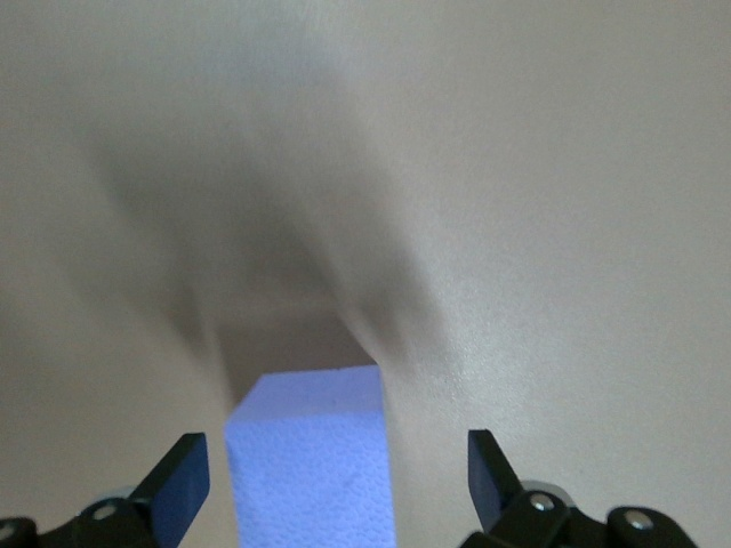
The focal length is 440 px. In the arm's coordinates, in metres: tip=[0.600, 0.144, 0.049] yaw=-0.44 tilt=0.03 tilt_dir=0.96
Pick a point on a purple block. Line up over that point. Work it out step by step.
Purple block: at (310, 458)
Spot straight below the gripper: (339, 436)
Offset right in the picture: about -0.009 m
Offset up in the picture: about -0.003 m
Picture right, in the arm's axes = (cos(yaw), sin(yaw)) = (cos(-0.44), sin(-0.44)) = (0.905, -0.426)
Picture up, in the arm's axes = (-sin(yaw), cos(yaw)) = (0.426, 0.905)
Move = offset right * picture right + offset up * picture up = -0.009 * (0.905, -0.426) + (-0.003) * (0.426, 0.905) = (-0.009, 0.001) m
Goal = tip + move = (0.600, 0.144) + (-0.009, 0.001) = (0.591, 0.145) m
Distance to move = sqrt((-0.009)^2 + 0.001^2) = 0.009 m
Lined up already (within 0.02 m)? 0.009 < 0.02, so yes
